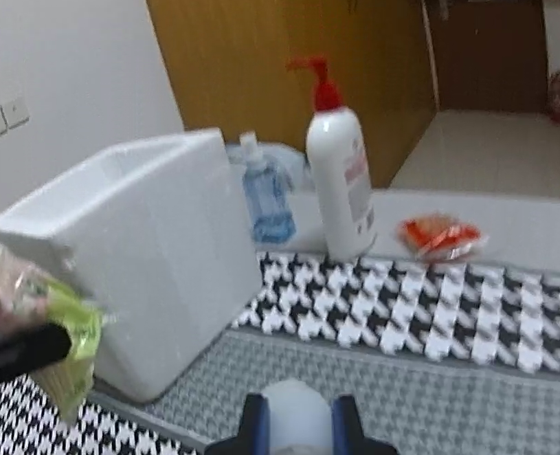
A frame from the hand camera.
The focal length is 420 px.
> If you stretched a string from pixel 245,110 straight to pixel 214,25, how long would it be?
~14.3 inches.
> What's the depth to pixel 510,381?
~9.4 inches.
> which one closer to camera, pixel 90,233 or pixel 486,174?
Pixel 90,233.
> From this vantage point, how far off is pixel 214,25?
~57.5 inches.
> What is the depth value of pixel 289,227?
~19.5 inches.
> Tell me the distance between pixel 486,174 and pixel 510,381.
~91.2 inches.
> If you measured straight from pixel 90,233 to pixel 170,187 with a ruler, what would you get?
~2.9 inches.
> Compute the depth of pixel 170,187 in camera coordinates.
~12.1 inches.
